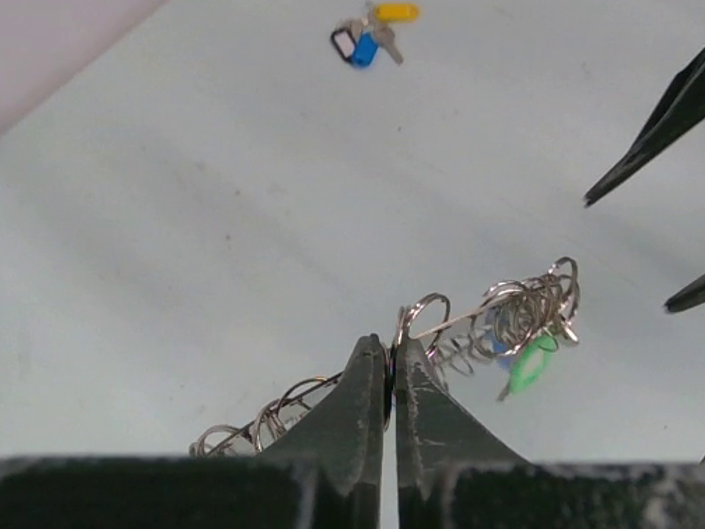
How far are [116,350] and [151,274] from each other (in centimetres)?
7.3

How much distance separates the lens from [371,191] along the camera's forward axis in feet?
1.861

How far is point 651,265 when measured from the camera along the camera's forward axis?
501 mm

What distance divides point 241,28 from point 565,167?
1.245 ft

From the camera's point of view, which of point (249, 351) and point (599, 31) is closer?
point (249, 351)

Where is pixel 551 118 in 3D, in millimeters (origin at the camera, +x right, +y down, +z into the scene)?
(195, -142, 574)

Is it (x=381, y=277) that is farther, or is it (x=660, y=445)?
(x=381, y=277)

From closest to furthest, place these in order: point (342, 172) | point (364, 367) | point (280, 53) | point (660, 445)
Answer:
1. point (364, 367)
2. point (660, 445)
3. point (342, 172)
4. point (280, 53)

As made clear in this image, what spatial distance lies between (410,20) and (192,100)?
24.5 centimetres

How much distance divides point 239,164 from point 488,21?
0.991 ft

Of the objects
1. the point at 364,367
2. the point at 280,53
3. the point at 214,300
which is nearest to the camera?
the point at 364,367

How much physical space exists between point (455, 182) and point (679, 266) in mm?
210

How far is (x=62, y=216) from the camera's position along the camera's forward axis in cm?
60.0

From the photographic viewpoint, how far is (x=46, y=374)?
1.758ft

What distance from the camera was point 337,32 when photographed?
0.647 meters

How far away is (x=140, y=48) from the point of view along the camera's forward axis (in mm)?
675

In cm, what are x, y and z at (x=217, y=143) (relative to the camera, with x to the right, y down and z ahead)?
(-13.2, -12.0, 61.2)

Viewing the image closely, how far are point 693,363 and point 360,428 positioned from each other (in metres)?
0.470

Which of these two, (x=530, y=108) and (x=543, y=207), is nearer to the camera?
(x=543, y=207)

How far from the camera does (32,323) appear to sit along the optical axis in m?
0.558

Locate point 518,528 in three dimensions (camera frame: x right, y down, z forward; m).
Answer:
(0.009, 0.014, 0.031)

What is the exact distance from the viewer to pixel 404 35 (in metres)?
0.638

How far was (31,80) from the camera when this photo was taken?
647 mm
